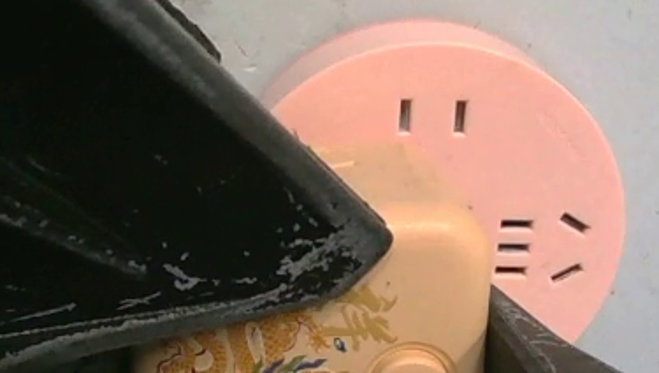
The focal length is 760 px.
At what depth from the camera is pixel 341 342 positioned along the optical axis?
4.33 inches

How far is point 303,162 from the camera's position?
0.089 m

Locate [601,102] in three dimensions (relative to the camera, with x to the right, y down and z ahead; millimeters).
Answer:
(73, -22, 204)

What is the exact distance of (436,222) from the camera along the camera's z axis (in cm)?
10.8

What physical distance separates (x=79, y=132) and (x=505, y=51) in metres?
0.128

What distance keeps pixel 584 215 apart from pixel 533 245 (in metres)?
0.015

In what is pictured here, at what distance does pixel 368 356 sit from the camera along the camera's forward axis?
0.111m

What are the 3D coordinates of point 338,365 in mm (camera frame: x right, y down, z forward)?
(1, 26, 111)

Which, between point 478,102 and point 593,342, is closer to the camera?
point 478,102

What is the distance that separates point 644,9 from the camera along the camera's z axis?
0.639ft

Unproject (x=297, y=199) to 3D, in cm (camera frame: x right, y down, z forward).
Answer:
(-0.4, 0.2, 9.0)

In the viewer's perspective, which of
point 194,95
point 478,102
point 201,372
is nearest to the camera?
point 194,95

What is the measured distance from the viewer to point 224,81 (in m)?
0.080

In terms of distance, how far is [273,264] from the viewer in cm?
9.4

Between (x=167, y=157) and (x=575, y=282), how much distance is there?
0.147 m

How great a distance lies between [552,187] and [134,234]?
130mm

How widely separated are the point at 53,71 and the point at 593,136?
0.484 feet

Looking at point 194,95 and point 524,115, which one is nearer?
point 194,95

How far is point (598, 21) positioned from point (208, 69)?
147 millimetres

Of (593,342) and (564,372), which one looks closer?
(564,372)

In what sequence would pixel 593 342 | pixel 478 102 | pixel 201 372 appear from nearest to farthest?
pixel 201 372
pixel 478 102
pixel 593 342

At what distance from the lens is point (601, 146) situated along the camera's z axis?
18.7cm

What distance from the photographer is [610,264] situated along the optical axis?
199 millimetres
